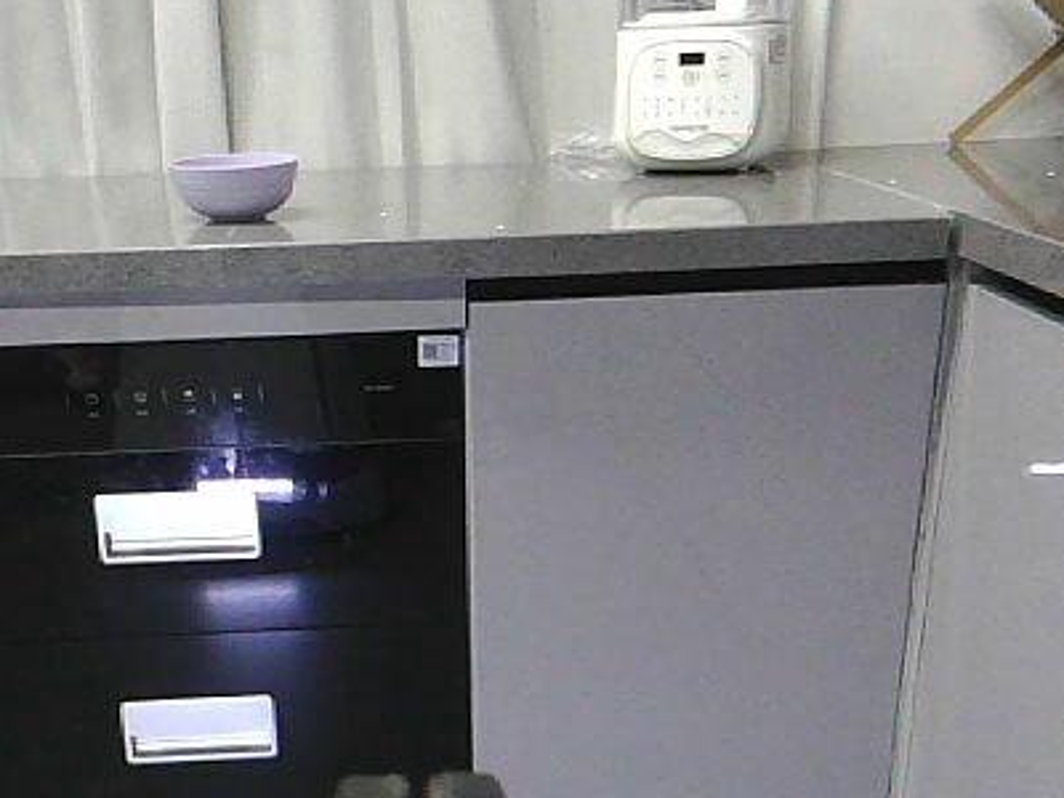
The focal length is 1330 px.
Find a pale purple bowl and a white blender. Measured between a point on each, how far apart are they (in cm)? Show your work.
Pale purple bowl: pixel (248, 184), depth: about 130.8 cm
White blender: pixel (703, 33), depth: about 151.2 cm
Gap in the image plane: about 53.9 cm
Depth gap = 151.2 - 130.8 = 20.4 cm
Distance = sqrt(gap in the image plane^2 + depth gap^2) = sqrt(53.9^2 + 20.4^2) = 57.6 cm
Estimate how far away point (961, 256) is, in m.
1.216
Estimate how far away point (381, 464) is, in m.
1.323
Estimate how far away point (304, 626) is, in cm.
139.0
